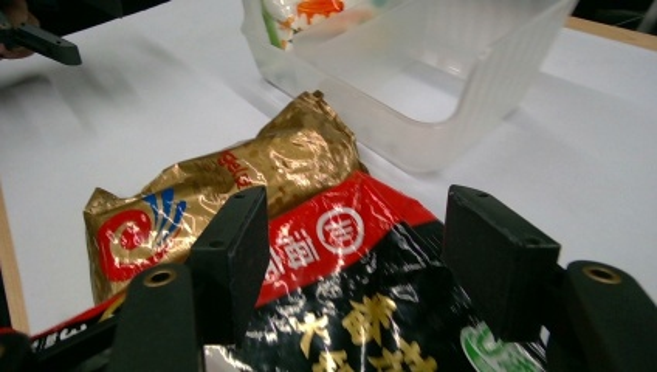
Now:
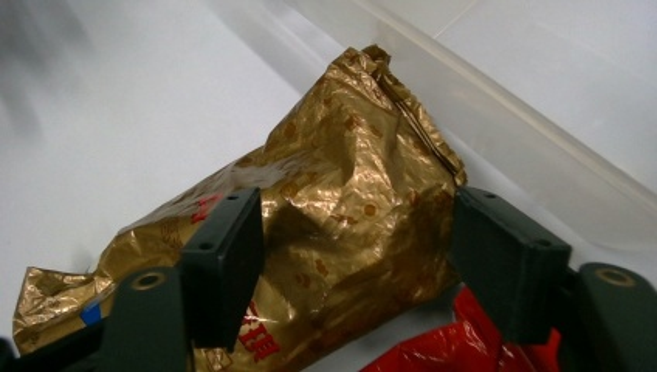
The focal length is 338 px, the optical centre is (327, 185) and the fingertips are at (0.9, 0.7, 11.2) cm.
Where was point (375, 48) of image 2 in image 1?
[318, 91]
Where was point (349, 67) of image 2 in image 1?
[305, 97]
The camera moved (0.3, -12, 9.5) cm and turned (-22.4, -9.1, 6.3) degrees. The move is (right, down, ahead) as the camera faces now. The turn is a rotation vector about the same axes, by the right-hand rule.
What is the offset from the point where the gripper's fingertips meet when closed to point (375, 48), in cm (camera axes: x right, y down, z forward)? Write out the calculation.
Same point in image 1: (318, 91)
Lens distortion: small
Without the rotation = (318, 91) rotated by (22.4, 9.1, -6.3) degrees = (355, -81)
Shift in y = -81 - 48 = -129 px
Pixels from centre = -81 - 185 = -266 px
Depth = (focal length × move down - pixels from centre × move ahead) / shift = (338 × (-12) - (-266) × 9.5) / (-129) = (-4056 - (-2527)) / (-129) = -1529 / (-129) = 11.9 cm
Right of the camera = (x - centre x) × depth / focal length = (375 - 327) × 11.9 / 338 = 1.7 cm
Down from the camera = (y - centre y) × depth / focal length = (48 - 185) × 11.9 / 338 = -4.8 cm
Offset = (right, down, depth) - fingertips = (1.7, -4.8, 11.9) - (0.9, 0.7, 11.2) = (0.8, -5.5, 0.7) cm
Between the fingers? no
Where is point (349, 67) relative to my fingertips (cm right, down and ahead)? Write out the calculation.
Same point in image 1: (305, 97)
Lens distortion: small
Without the rotation = (305, 97) rotated by (22.4, 9.1, -6.3) degrees = (341, -69)
Shift in y = -69 - 67 = -136 px
Pixels from centre = -69 - 185 = -254 px
Depth = (focal length × move down - pixels from centre × move ahead) / shift = (338 × (-12) - (-254) × 9.5) / (-136) = (-4056 - (-2413)) / (-136) = -1643 / (-136) = 12.1 cm
Right of the camera = (x - centre x) × depth / focal length = (349 - 327) × 12.1 / 338 = 0.8 cm
Down from the camera = (y - centre y) × depth / focal length = (67 - 185) × 12.1 / 338 = -4.2 cm
Offset = (right, down, depth) - fingertips = (0.8, -4.2, 12.1) - (0.9, 0.7, 11.2) = (-0.1, -4.9, 0.9) cm
Between the fingers? no
